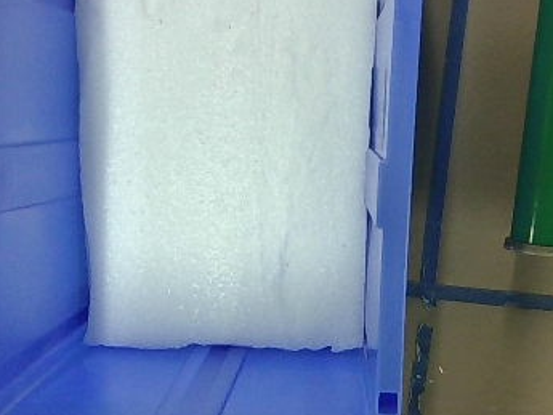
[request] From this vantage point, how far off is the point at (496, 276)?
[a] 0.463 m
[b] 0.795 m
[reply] a
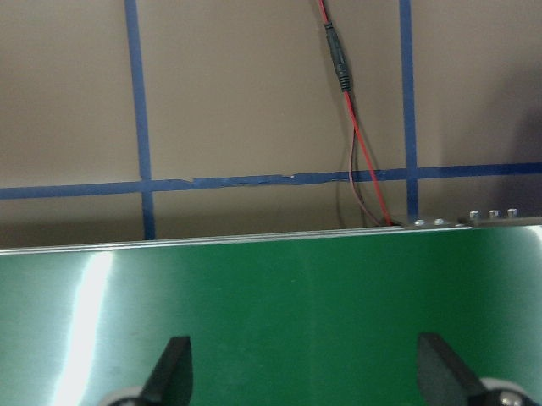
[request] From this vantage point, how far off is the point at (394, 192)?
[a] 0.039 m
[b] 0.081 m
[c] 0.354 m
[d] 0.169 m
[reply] c
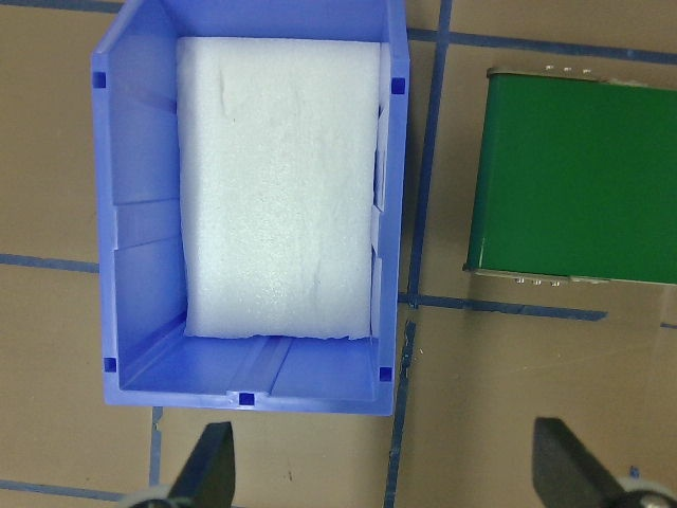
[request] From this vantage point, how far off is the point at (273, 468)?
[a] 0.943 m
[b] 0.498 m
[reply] b
